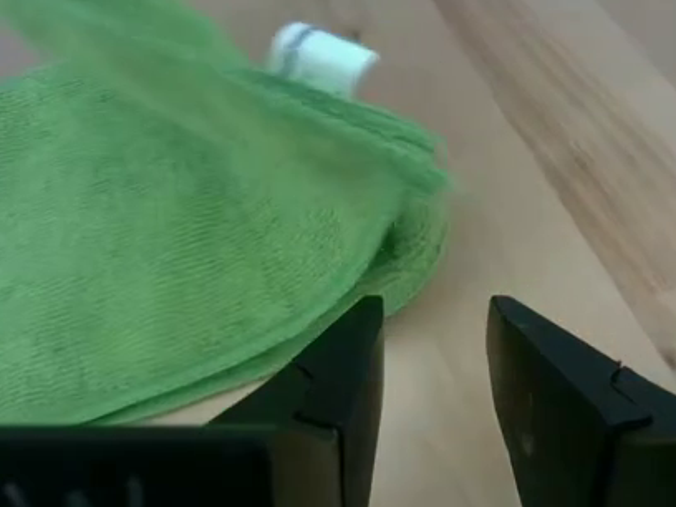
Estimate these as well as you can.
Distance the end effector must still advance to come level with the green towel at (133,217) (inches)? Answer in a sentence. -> Along the tool axis, the green towel at (133,217) sits beyond the tool tip by 3.1 in.
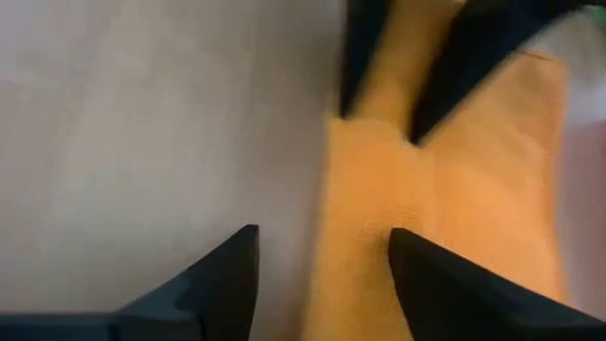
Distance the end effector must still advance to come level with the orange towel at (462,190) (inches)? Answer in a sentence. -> Along the tool axis, the orange towel at (462,190) sits beyond the tool tip by 1.4 in.
